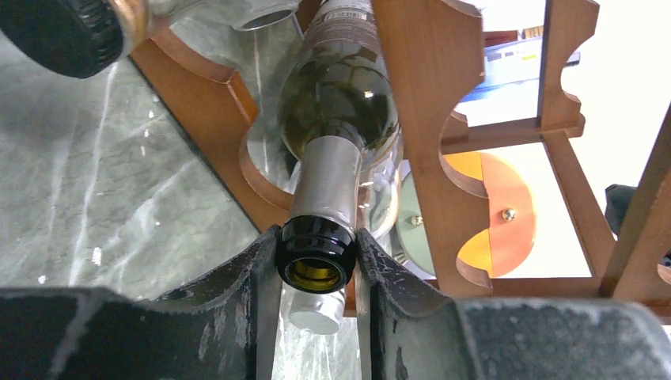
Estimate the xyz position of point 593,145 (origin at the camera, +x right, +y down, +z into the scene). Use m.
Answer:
(0.566, -0.102, 0.737)

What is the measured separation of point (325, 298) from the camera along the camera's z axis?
21.1 centimetres

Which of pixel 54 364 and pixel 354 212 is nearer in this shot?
pixel 54 364

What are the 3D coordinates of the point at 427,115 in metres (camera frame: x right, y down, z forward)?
(0.036, -0.029, 0.130)

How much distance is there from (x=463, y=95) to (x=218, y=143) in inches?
4.96

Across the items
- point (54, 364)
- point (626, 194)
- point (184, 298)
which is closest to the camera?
point (54, 364)

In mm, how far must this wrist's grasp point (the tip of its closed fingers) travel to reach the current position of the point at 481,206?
73

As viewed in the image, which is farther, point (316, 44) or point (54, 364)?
point (316, 44)

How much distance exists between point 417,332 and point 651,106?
0.943 m

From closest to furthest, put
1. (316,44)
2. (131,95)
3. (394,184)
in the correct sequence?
(131,95) < (316,44) < (394,184)

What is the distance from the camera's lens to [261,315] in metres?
0.100

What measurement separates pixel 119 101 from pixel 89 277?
0.077 metres

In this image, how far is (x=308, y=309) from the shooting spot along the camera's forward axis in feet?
0.664

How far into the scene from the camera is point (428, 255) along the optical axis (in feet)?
2.032

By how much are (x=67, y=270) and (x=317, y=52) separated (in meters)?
0.150

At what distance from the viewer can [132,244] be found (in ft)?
0.500

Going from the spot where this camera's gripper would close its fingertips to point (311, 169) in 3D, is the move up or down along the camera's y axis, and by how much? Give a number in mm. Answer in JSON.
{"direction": "up", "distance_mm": 27}

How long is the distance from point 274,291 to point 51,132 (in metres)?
0.102

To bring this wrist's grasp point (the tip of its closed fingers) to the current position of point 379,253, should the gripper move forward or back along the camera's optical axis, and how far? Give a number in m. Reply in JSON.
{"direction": "back", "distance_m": 0.040}

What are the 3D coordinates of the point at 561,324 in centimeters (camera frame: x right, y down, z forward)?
(2.2, 1.3, 3.2)

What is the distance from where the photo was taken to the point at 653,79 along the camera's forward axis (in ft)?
2.300

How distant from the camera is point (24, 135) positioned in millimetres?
118

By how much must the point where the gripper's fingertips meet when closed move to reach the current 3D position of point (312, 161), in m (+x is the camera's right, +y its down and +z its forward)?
(-0.004, -0.031, 0.003)

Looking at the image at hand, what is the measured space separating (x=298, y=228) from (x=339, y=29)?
0.130 m

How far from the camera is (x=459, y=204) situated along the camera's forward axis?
0.153m

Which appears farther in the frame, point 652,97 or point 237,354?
point 652,97

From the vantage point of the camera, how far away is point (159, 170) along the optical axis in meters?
0.170
